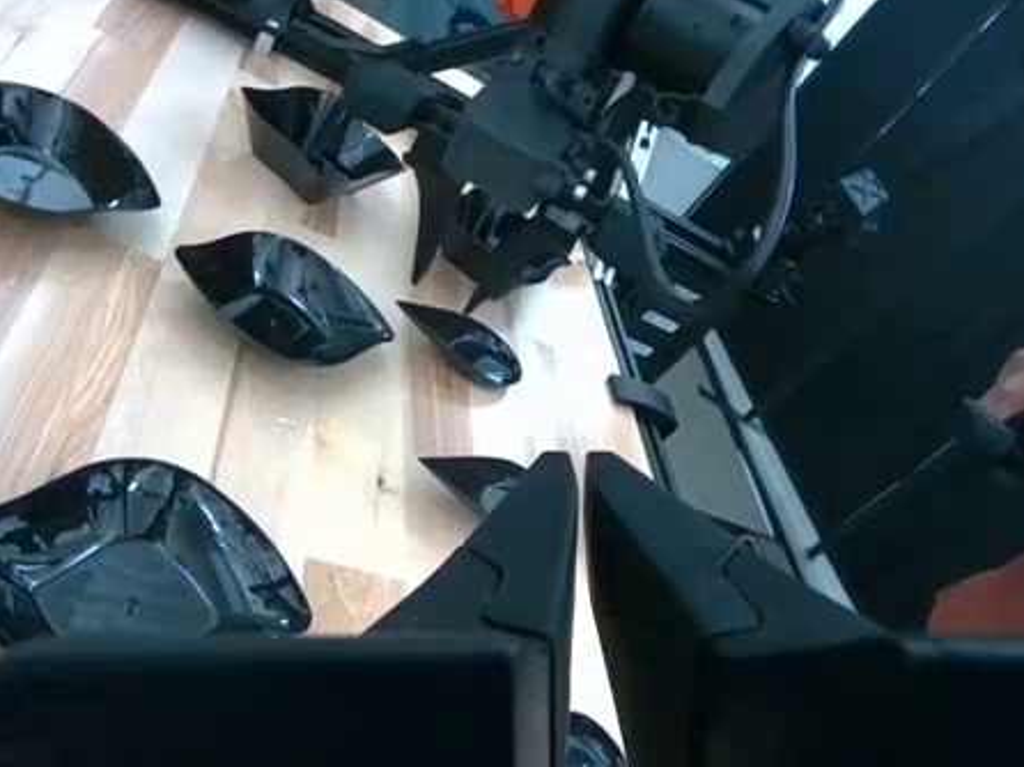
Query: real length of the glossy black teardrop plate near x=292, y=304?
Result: 9 cm
